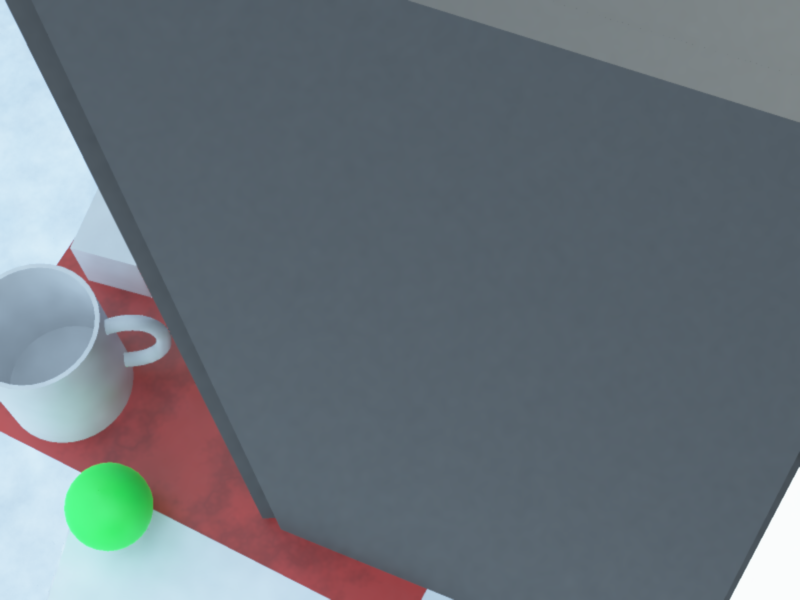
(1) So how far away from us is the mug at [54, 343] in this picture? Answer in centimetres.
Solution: 104.9 centimetres
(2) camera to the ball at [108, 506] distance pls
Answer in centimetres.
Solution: 94.0 centimetres
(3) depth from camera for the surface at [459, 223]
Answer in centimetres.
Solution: 48.5 centimetres
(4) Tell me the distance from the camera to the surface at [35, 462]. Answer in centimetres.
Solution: 188.2 centimetres
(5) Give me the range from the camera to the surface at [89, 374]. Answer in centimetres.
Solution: 95.8 centimetres
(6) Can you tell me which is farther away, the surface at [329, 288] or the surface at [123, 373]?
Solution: The surface at [123, 373]
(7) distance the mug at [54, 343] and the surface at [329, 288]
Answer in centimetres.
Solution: 51.7 centimetres
